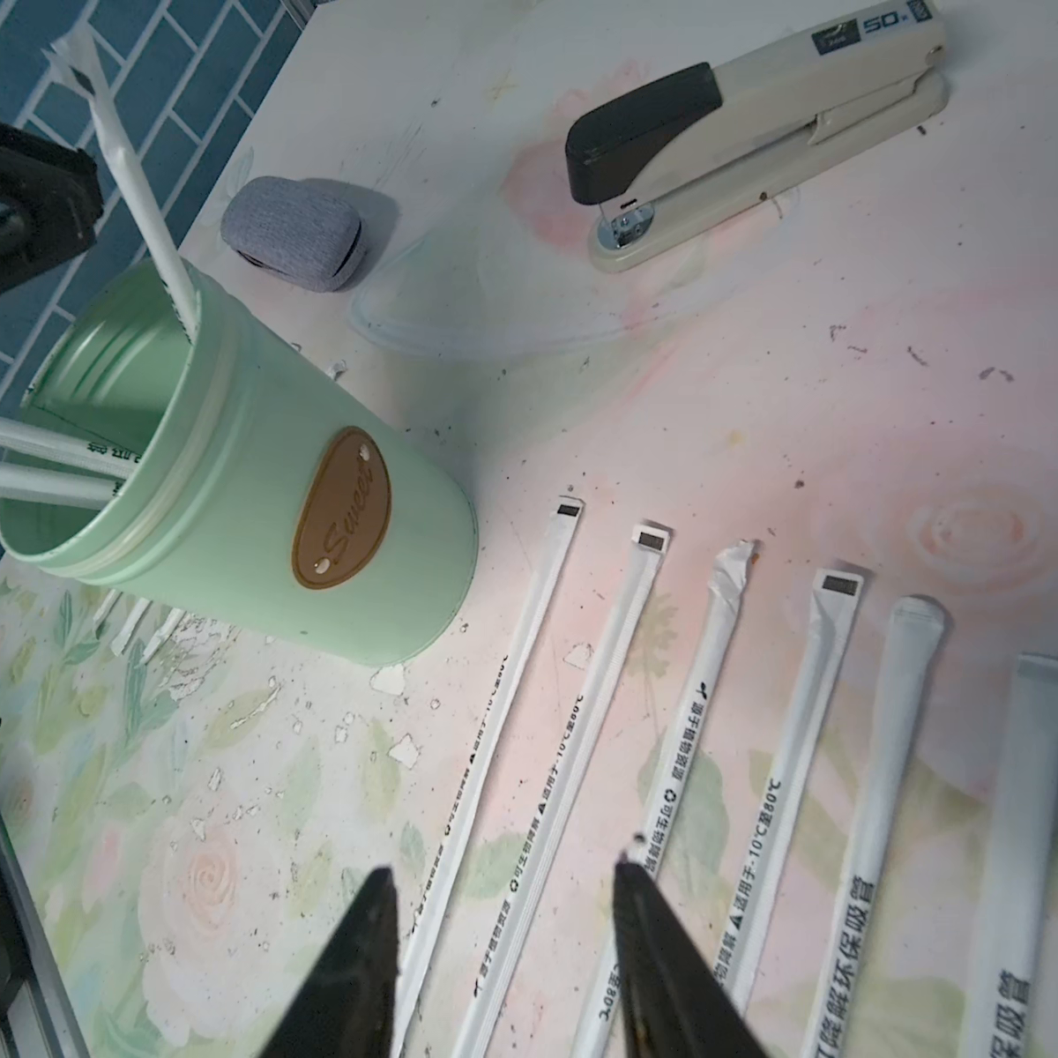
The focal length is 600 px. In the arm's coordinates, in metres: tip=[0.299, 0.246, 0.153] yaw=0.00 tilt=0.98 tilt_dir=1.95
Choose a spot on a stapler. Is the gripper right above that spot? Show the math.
Stapler: at (706, 141)
Where the gripper would land: (688, 862)
Error right in the picture ≈ 0.051 m
Error up in the picture ≈ 0.261 m
Picture right, in the arm's axes = (cos(yaw), sin(yaw)) = (cos(0.00), sin(0.00)) = (1.000, 0.000)
Picture up, in the arm's axes = (-sin(yaw), cos(yaw)) = (0.000, 1.000)
Move = error right · picture right + error up · picture up = 0.051 · (1.000, 0.000) + 0.261 · (0.000, 1.000) = (0.051, 0.261) m
Target = tip + move = (0.299, 0.246) + (0.051, 0.261) = (0.350, 0.507) m
Distance to move = √(0.051² + 0.261²) = 0.266 m
Lined up (within 0.02 m)? 0.266 ≥ 0.02, so no
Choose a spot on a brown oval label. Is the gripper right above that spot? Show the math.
Brown oval label: at (348, 504)
Where the gripper would land: (688, 862)
Error right in the picture ≈ -0.087 m
Error up in the picture ≈ 0.110 m
Picture right, in the arm's axes = (cos(yaw), sin(yaw)) = (cos(0.00), sin(0.00)) = (1.000, 0.000)
Picture up, in the arm's axes = (-sin(yaw), cos(yaw)) = (0.000, 1.000)
Move = error right · picture right + error up · picture up = -0.087 · (1.000, 0.000) + 0.110 · (0.000, 1.000) = (-0.087, 0.110) m
Target = tip + move = (0.299, 0.246) + (-0.087, 0.110) = (0.212, 0.356) m
Distance to move = √((-0.087)² + 0.110²) = 0.140 m
Lined up (within 0.02 m)? 0.140 ≥ 0.02, so no
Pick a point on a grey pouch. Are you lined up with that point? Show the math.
Grey pouch: at (289, 226)
Where the gripper would land: (688, 862)
Error right in the picture ≈ -0.219 m
Error up in the picture ≈ 0.374 m
Picture right, in the arm's axes = (cos(yaw), sin(yaw)) = (cos(0.00), sin(0.00)) = (1.000, 0.000)
Picture up, in the arm's axes = (-sin(yaw), cos(yaw)) = (0.000, 1.000)
Move = error right · picture right + error up · picture up = -0.219 · (1.000, 0.000) + 0.374 · (0.000, 1.000) = (-0.219, 0.374) m
Target = tip + move = (0.299, 0.246) + (-0.219, 0.374) = (0.080, 0.620) m
Distance to move = √((-0.219)² + 0.374²) = 0.433 m
Lined up (within 0.02 m)? 0.433 ≥ 0.02, so no
